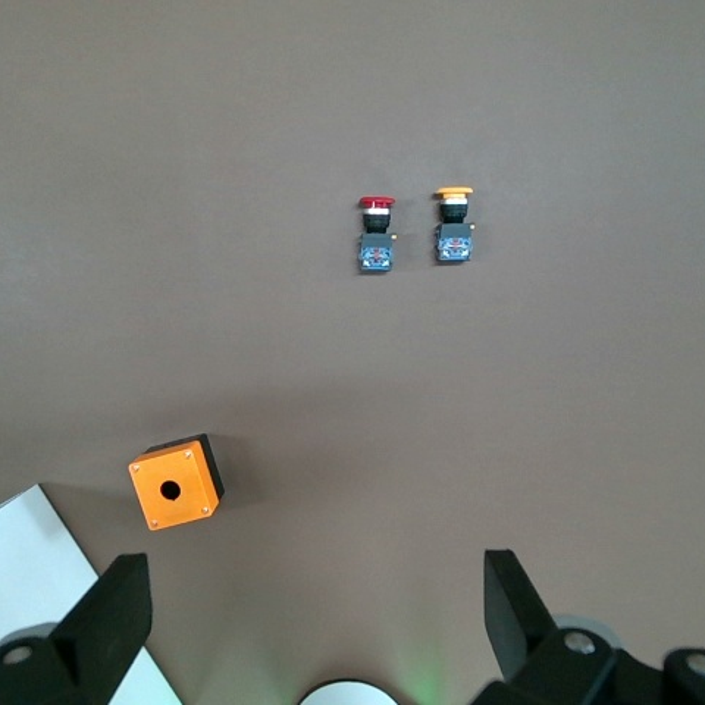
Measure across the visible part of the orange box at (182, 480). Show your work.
Physical size ≈ 8.7 cm
Opposite edges: (136, 496), (216, 470)
Apparent size = √((216 - 136)² + (496 - 470)²) = 84 px
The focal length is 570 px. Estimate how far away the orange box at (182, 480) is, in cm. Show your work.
Distance from the camera = focal length · physical size / apparent size = 570 · 8.7 / 84 = 59.0 cm
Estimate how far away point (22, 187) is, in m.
0.622
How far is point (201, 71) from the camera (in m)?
0.604
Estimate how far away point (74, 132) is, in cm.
61.4
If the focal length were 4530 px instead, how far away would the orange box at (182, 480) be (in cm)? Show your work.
Distance from the camera = focal length · physical size / apparent size = 4530 · 8.7 / 84 = 469.2 cm
